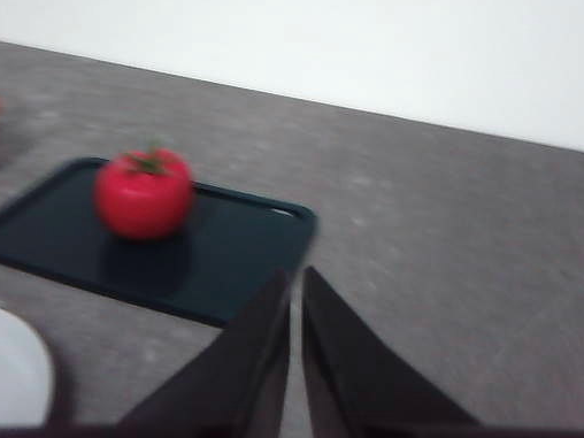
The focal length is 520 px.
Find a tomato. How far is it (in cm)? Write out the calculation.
Pixel: (141, 187)
Opposite edges: (94, 202), (192, 188)
Size in pixels = √((192 - 94)² + (202 - 188)²) = 99 px
Physical size ≈ 7.8 cm
Distance = focal length × physical size / size in pixels = 520 × 7.8 / 99 = 41.0 cm
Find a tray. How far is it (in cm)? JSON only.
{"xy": [198, 274], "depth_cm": 41.4}
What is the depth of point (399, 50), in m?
0.693
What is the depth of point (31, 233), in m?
0.441
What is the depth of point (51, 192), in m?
0.497
